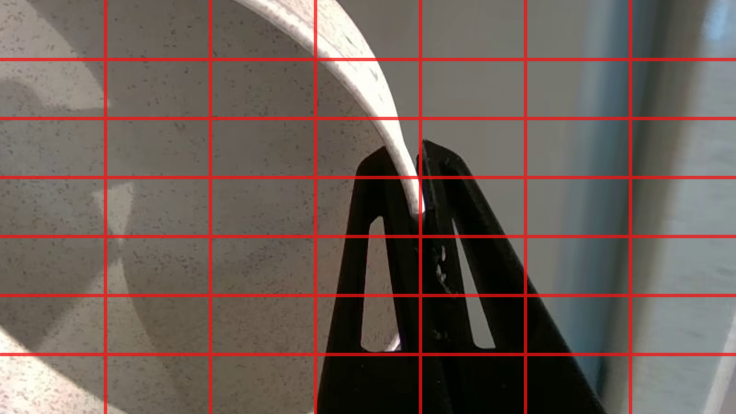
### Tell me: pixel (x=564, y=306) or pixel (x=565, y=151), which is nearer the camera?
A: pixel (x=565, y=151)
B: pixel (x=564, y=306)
A: pixel (x=565, y=151)

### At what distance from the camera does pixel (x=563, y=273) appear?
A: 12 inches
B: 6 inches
A: 12 inches

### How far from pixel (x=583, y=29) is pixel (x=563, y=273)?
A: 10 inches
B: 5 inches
B: 5 inches

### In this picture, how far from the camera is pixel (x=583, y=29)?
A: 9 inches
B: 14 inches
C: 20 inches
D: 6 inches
A: 9 inches

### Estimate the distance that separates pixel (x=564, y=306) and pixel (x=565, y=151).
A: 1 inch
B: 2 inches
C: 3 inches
C: 3 inches

